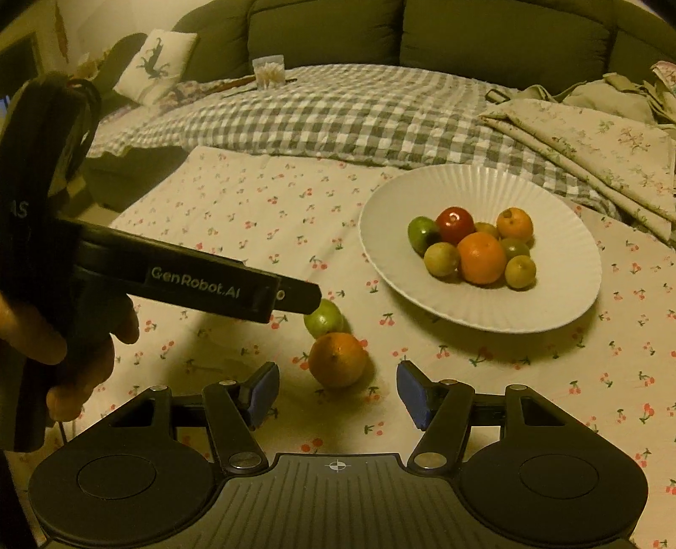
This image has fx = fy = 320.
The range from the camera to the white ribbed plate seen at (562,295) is 195 mm.
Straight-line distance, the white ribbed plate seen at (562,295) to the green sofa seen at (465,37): 771 mm.
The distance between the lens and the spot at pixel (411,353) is 213 mm.
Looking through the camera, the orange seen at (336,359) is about 187 mm away.
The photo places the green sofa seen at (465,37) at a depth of 602 mm.
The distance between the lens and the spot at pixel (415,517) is 40 mm.
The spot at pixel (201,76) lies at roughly 1009 mm from the camera.
